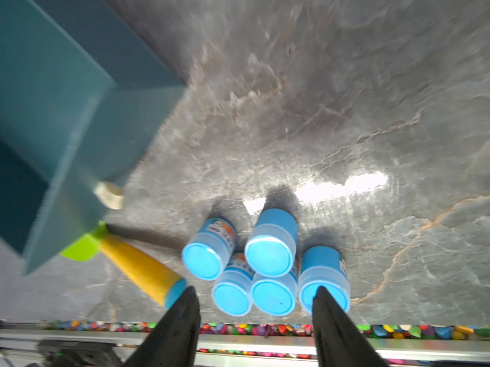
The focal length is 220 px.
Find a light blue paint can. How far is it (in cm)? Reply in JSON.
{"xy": [323, 265], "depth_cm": 14.9}
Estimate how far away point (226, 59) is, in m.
0.139
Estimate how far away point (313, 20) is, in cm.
11.9
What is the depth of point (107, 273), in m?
0.261
